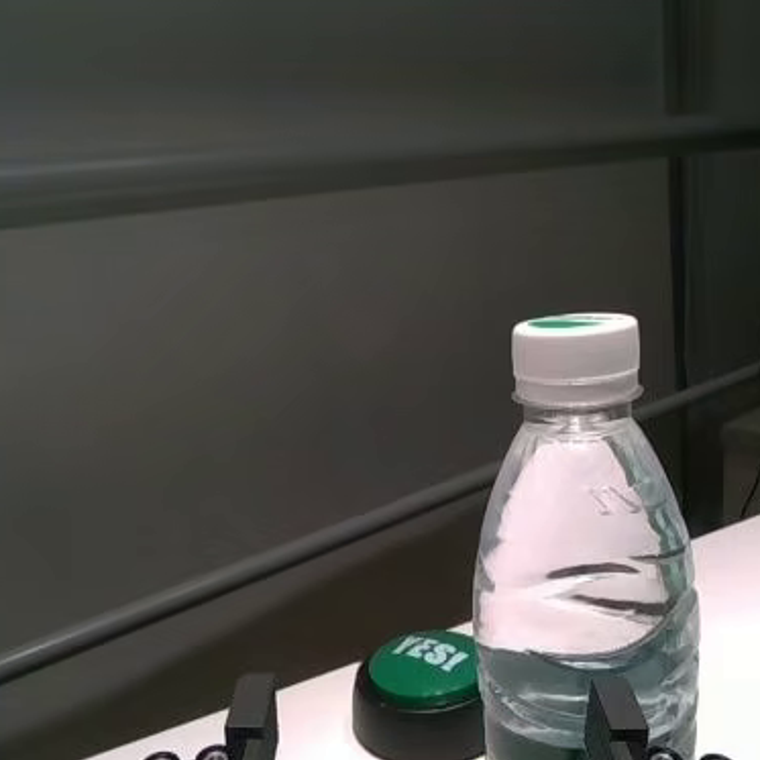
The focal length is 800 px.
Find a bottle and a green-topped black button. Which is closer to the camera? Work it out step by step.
Bottle: at (585, 593), depth ~ 20.2 cm
Green-topped black button: at (418, 708), depth ~ 38.7 cm
Comparison: 20.2 < 38.7
Closer: bottle
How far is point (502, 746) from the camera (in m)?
0.228
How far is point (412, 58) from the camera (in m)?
0.943
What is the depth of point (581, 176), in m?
1.138
